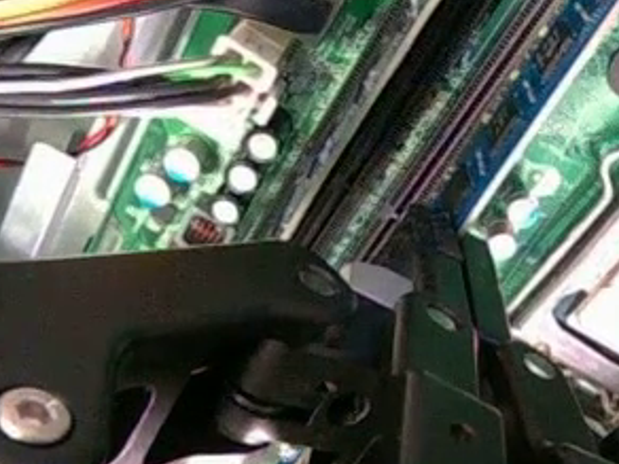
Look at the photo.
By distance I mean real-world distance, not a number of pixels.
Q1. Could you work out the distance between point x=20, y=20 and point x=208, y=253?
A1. 4.5 centimeters

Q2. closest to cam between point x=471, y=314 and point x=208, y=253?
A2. Point x=208, y=253

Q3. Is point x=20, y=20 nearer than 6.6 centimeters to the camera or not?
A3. No

